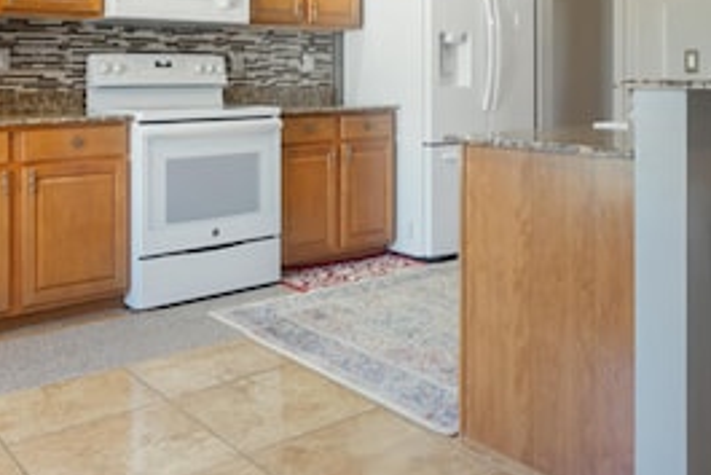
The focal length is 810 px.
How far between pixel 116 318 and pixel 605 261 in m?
2.40

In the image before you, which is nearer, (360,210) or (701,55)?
(701,55)

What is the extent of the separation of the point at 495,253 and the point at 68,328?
209cm

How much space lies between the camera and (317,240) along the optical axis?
442cm

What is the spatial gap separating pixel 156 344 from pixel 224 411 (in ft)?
2.48

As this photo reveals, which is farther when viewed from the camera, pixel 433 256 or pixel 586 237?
pixel 433 256

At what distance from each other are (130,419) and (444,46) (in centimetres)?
265

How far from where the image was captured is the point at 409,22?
4334 millimetres

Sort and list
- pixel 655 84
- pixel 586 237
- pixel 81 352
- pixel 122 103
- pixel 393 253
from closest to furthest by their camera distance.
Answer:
pixel 655 84 → pixel 586 237 → pixel 81 352 → pixel 122 103 → pixel 393 253

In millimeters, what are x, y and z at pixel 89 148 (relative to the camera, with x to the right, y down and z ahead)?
(-1164, -402, 3573)

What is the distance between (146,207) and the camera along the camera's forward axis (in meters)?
3.68

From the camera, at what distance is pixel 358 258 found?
15.3ft

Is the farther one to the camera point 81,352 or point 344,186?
point 344,186

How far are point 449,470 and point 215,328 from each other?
4.93ft

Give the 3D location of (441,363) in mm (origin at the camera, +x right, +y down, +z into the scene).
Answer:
(313, 437, 3027)

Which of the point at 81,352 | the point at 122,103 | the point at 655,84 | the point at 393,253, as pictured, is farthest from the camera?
the point at 393,253

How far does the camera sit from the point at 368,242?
4642 mm

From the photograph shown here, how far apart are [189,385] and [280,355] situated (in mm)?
396

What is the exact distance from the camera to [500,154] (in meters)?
2.17

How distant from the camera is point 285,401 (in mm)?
2762

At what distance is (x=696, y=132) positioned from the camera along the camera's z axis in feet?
5.65

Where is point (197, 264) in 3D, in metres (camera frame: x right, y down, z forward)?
(-0.74, 0.10, 3.88)

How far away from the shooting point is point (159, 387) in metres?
2.90
